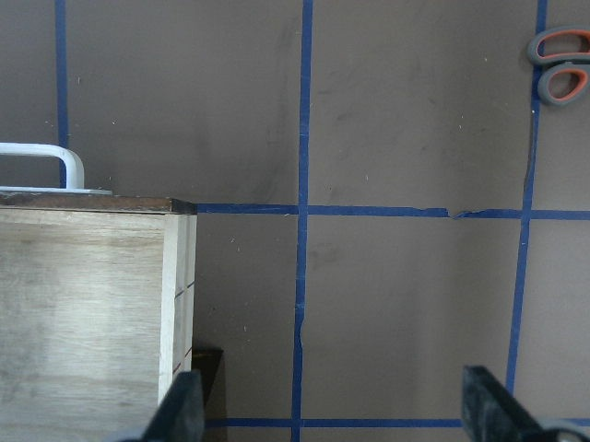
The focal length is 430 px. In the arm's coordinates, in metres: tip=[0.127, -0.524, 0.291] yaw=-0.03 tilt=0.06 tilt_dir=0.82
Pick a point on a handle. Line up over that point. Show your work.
Handle: pixel (570, 55)
Going straight down, the gripper lands at: (300, 260)
Gap right in the picture ≈ 0.276 m
Gap up in the picture ≈ 0.201 m
Picture right, in the arm's axes = (cos(yaw), sin(yaw)) = (cos(-0.03), sin(-0.03)) = (1.000, -0.030)
Picture up, in the arm's axes = (-sin(yaw), cos(yaw)) = (0.030, 1.000)
Move = gap right × picture right + gap up × picture up = 0.276 × (1.000, -0.030) + 0.201 × (0.030, 1.000) = (0.282, 0.193) m
New position = tip + move = (0.127, -0.524) + (0.282, 0.193) = (0.409, -0.331) m
Distance to move = √(0.282² + 0.193²) = 0.342 m
Lined up to begin with (within 0.02 m)? 0.342 ≥ 0.02, so no
